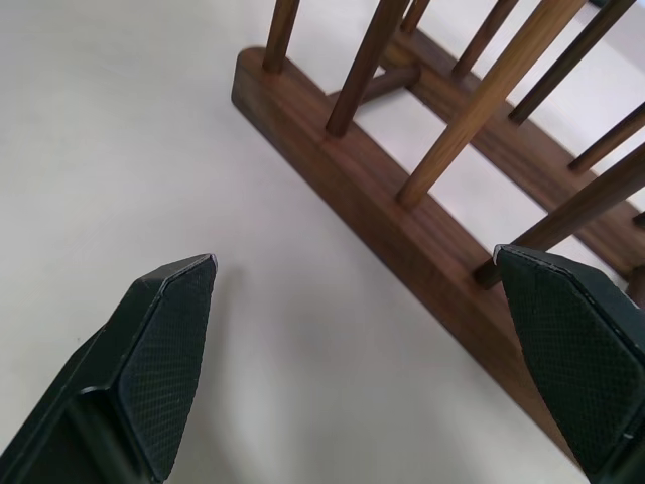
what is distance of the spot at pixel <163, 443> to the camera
The camera is 2.7 inches from the spot at pixel <163, 443>.
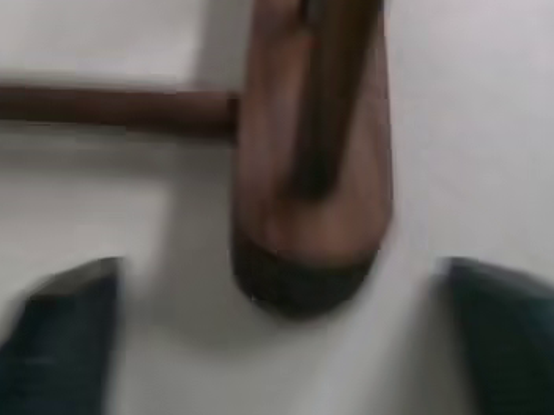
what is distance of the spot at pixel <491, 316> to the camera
The camera is 3.5 inches from the spot at pixel <491, 316>.
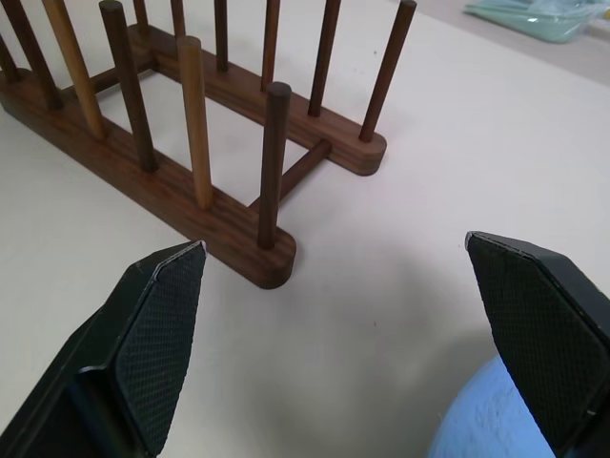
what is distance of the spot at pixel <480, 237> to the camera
The camera is 3.8 inches from the spot at pixel <480, 237>.
